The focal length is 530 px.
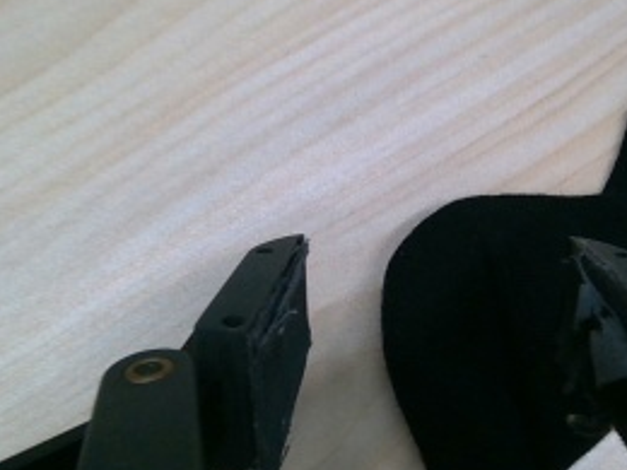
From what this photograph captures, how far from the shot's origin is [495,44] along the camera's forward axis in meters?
0.151

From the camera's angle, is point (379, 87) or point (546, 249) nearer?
point (546, 249)

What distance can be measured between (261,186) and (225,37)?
4.5 cm

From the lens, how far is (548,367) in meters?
0.115

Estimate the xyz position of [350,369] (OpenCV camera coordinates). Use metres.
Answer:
(0.009, 0.032, 0.121)

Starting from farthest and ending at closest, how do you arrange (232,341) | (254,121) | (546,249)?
(254,121)
(546,249)
(232,341)

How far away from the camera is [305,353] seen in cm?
11.7

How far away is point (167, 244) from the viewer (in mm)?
131

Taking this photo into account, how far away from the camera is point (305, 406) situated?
119 millimetres

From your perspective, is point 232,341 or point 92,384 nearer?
point 232,341

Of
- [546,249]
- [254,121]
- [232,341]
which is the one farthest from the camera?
[254,121]

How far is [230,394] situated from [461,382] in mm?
67

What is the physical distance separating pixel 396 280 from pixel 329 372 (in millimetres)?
27

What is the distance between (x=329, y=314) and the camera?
0.125 m

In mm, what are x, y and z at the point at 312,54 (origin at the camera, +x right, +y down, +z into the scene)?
(0, -50, 148)

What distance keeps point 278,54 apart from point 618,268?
106mm

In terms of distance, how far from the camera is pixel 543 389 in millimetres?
116

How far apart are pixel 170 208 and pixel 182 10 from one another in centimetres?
5.8

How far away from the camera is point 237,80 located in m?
0.145

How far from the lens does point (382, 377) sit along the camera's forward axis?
12.1 cm

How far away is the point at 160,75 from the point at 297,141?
40mm

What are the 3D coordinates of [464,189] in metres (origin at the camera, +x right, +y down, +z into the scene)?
(0.040, -0.012, 0.136)
